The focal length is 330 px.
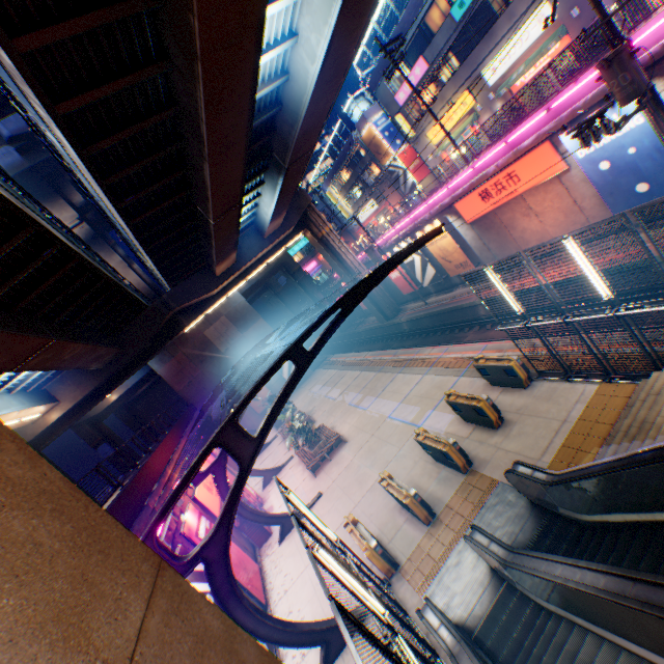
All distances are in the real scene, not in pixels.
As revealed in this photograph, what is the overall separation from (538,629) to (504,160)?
61.5 feet

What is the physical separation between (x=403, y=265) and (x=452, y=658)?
89.7 feet

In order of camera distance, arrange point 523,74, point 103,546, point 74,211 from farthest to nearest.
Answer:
1. point 74,211
2. point 523,74
3. point 103,546

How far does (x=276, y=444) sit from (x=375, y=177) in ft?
123

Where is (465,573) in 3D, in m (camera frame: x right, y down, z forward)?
(3.42, 6.19, 8.52)

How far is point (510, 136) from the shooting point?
16.6 m

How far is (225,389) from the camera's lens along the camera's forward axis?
22.3 metres

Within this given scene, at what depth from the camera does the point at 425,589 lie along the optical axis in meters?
8.91

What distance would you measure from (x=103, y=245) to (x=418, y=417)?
41.2 m

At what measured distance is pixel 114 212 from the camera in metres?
14.2

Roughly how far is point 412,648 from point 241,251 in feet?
91.7

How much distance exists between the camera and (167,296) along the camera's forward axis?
88.2ft

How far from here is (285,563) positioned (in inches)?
559

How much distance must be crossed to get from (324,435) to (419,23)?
31693 millimetres

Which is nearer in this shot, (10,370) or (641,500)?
(641,500)

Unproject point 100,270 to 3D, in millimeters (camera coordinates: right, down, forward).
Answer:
(-11251, -2995, 16109)

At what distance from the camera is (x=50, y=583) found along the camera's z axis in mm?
1138

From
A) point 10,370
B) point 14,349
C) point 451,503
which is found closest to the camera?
point 451,503

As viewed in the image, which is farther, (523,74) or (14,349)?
(523,74)

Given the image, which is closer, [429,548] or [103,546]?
[103,546]

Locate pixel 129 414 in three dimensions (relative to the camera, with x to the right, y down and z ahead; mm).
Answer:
(-30337, 12336, 49656)

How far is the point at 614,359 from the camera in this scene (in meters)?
10.5

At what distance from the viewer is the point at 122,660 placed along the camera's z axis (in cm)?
113
